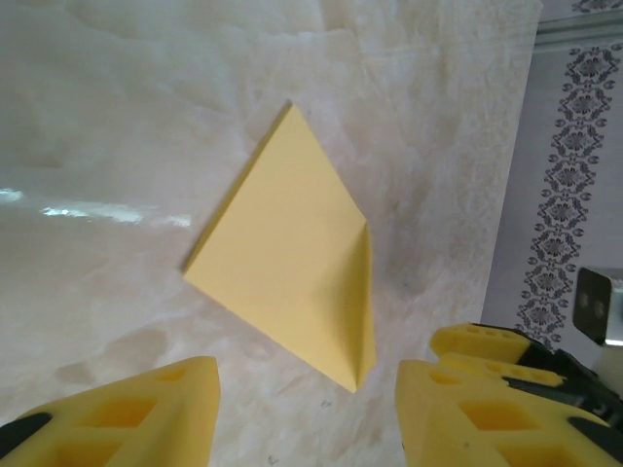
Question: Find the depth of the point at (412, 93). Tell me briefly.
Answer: 28.5 centimetres or so.

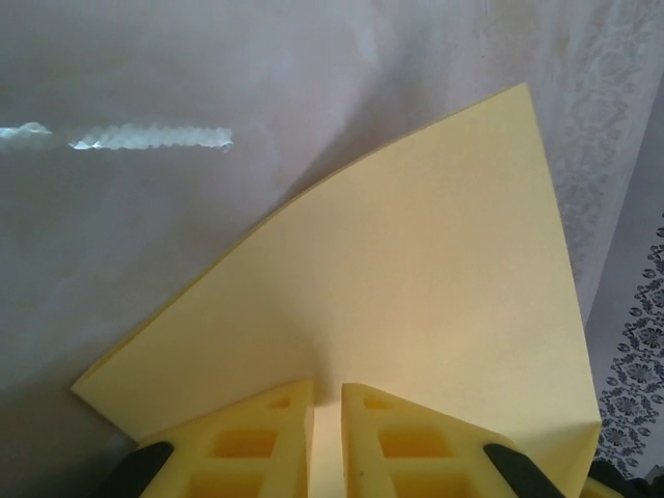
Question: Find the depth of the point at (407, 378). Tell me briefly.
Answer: 11.4 centimetres or so.

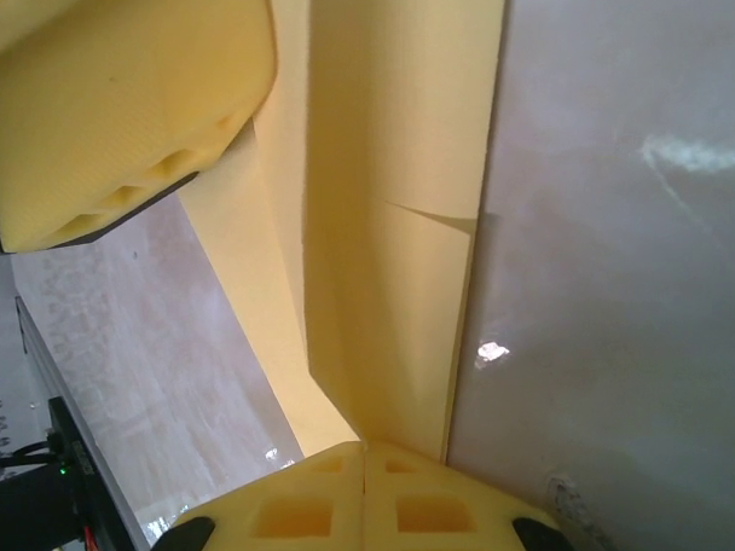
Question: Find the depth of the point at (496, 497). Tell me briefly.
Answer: 6.8 centimetres or so.

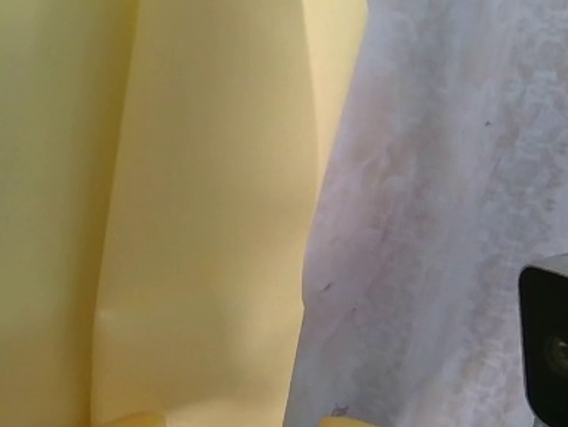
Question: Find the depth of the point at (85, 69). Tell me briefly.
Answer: 7.4 centimetres or so.

